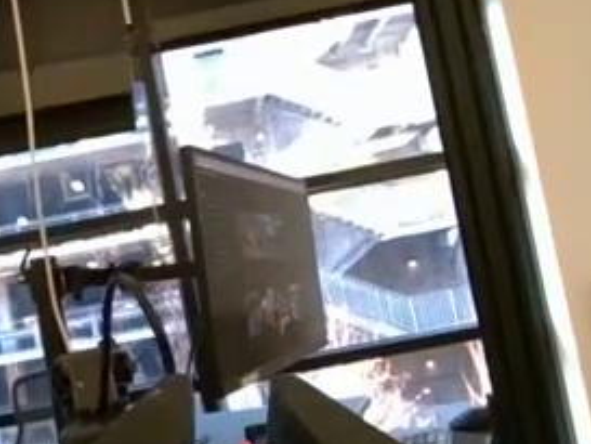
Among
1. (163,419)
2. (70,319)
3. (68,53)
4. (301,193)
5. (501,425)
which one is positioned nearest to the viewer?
(163,419)

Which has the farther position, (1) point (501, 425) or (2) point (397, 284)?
(2) point (397, 284)

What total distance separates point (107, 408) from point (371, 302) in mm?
2960

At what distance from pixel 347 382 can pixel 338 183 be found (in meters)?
0.964

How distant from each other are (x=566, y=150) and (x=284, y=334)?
2449 millimetres

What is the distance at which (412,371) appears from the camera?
3481 mm

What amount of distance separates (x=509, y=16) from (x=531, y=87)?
333mm

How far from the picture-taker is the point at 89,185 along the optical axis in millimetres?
3315

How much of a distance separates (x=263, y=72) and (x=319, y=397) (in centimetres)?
350.6

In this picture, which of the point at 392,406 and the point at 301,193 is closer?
the point at 301,193

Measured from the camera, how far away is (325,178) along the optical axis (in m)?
3.512

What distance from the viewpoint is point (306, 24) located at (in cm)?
355.1

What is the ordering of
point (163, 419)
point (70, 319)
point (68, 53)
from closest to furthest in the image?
point (163, 419), point (70, 319), point (68, 53)

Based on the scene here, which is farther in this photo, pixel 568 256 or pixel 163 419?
pixel 568 256

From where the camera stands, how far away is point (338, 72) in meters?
3.554

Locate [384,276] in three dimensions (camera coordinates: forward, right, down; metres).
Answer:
(3.513, 0.411, 0.268)

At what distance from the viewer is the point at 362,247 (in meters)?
3.512

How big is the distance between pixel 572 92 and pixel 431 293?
41.86 inches

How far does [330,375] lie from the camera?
135.32 inches

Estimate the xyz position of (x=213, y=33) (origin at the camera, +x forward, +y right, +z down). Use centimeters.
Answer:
(343.6, -40.6, -90.1)

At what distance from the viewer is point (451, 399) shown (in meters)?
3.481

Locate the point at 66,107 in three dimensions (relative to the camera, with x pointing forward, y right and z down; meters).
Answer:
(3.317, -1.111, -0.561)

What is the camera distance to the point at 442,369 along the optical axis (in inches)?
137.67
